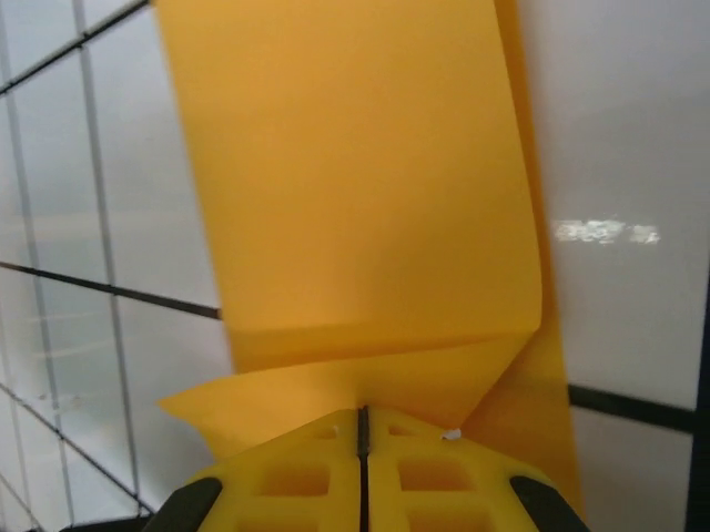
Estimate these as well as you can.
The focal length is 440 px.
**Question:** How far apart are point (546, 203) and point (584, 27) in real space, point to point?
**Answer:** roughly 2.7 centimetres

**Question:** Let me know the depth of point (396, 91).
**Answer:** roughly 8.6 centimetres

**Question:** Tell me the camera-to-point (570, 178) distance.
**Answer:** roughly 7.1 centimetres

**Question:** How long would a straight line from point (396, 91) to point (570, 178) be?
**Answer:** roughly 3.7 centimetres

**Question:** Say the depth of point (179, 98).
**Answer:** roughly 13.3 centimetres

